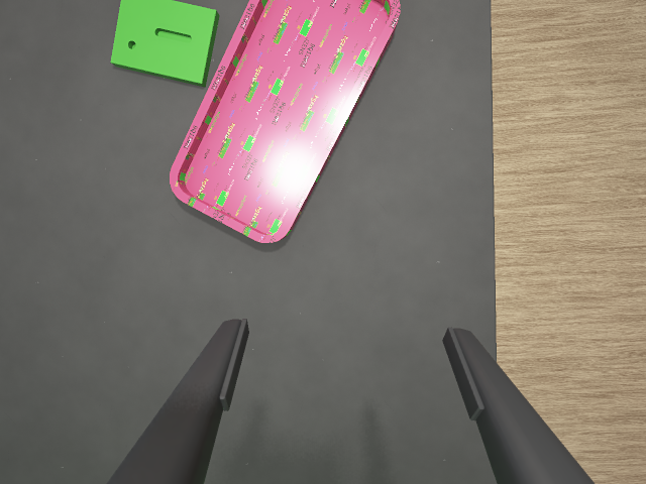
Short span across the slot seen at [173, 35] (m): 0.007 m
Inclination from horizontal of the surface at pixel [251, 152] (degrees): 0 degrees
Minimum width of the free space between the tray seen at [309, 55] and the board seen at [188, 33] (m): 0.015 m
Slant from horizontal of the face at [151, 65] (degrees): 0 degrees
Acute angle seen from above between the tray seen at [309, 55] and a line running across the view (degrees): 62 degrees
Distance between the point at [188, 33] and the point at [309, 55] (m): 0.115 m
